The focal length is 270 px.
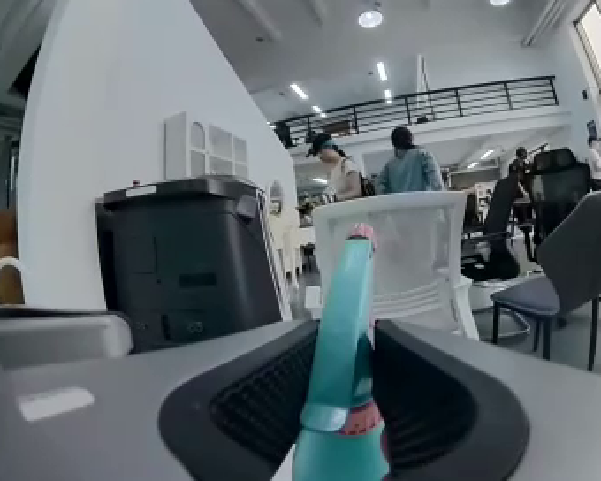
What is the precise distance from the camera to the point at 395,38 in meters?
2.839

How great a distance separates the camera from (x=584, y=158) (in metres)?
1.985

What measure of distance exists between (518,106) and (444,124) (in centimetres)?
108.5

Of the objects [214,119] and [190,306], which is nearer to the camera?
[190,306]

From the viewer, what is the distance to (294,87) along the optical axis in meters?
3.734

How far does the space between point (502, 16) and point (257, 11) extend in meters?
3.365

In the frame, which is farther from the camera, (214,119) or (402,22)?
(402,22)

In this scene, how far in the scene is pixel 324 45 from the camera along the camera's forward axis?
10.529ft

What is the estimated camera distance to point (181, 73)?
4.304 feet

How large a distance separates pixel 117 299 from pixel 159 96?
1077 mm

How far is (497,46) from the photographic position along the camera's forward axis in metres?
2.315

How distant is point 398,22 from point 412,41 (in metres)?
0.377

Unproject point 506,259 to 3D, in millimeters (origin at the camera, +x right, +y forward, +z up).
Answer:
(752, 820, -96)

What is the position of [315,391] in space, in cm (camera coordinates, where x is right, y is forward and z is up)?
(0.4, 9.6, -5.6)

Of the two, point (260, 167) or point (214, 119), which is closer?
point (214, 119)

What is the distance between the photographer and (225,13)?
2.780 meters

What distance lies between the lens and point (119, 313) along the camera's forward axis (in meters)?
0.549

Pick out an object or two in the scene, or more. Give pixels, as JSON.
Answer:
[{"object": "teal spray bottle", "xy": [336, 442]}]
